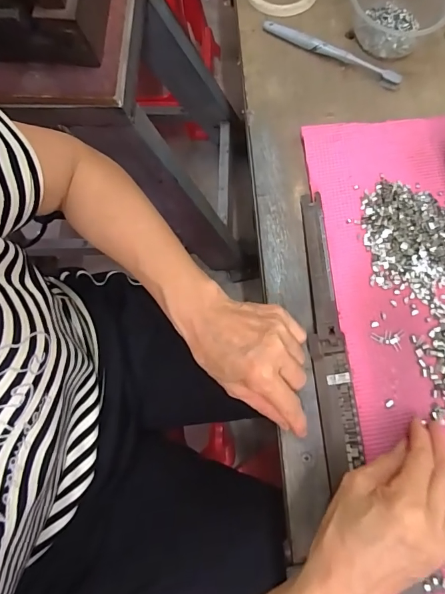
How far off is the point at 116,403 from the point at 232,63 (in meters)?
1.154

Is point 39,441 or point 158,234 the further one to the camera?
point 158,234

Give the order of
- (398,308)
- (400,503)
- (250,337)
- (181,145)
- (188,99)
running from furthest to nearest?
(181,145), (188,99), (398,308), (250,337), (400,503)

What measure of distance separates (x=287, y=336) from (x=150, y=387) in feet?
0.716

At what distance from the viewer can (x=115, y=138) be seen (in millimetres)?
565

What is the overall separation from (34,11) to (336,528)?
0.569 metres

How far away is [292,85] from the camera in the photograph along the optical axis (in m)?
0.413

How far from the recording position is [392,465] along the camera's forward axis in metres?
0.306

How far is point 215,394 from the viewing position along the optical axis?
1.597ft

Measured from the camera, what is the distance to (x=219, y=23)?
123.3cm

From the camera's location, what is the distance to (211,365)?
34.0 cm

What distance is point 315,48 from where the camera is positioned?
1.337ft

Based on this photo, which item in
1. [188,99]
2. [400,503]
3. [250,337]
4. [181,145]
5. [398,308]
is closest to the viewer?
[400,503]

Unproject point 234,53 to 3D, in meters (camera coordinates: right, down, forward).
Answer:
(0.040, -0.859, 1.230)

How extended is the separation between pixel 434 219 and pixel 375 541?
27.0 cm

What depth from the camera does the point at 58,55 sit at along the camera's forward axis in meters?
0.471

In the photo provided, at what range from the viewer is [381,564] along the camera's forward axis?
0.891ft

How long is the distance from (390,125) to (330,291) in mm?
208

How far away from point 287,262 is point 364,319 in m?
0.093

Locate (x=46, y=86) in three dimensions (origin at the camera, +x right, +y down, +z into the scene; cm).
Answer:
(-22.5, -27.3, 48.5)

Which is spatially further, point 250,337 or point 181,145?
point 181,145

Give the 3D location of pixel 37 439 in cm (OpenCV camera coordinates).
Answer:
(-13.2, 9.8, 32.7)

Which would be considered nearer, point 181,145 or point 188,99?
point 188,99
